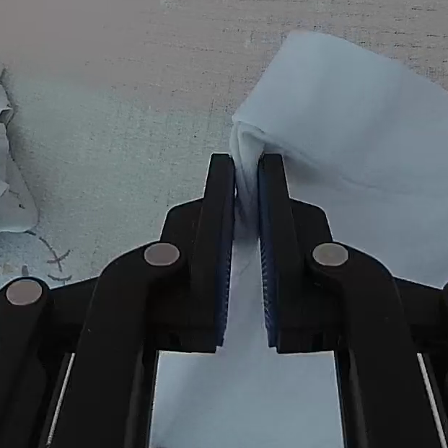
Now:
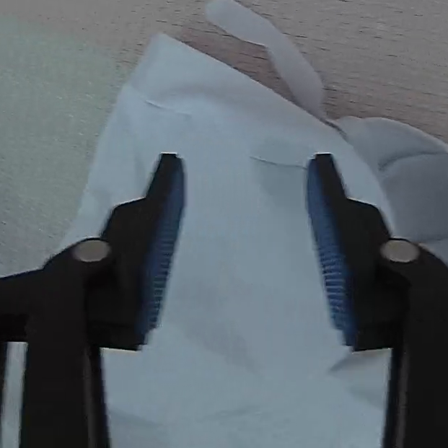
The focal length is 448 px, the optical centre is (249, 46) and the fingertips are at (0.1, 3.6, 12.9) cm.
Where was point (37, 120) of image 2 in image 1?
[128, 183]
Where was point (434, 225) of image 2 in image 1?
out of view
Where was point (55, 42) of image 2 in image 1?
[144, 109]
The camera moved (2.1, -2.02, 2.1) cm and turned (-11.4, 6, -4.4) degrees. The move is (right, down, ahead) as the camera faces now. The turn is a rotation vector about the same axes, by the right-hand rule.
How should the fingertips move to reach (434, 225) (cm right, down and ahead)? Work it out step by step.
In image 1: out of view, so can't triangulate
Depth ~ 19.8 cm
Right of the camera ~ 9.3 cm
Down from the camera ~ 9.0 cm
Offset = (right, down, depth) - fingertips = (9.3, 9.0, 19.8) - (0.1, 3.6, 12.9) = (9.2, 5.4, 6.9) cm
Between the fingers? no
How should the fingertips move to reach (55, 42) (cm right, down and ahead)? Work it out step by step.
In image 1: (144, 109)
Lens distortion: too large to triangulate
Depth ~ 26.7 cm
Right of the camera ~ -12.3 cm
Down from the camera ~ -0.2 cm
Offset = (right, down, depth) - fingertips = (-12.3, -0.2, 26.7) - (0.1, 3.6, 12.9) = (-12.4, -3.8, 13.8) cm
Between the fingers? no
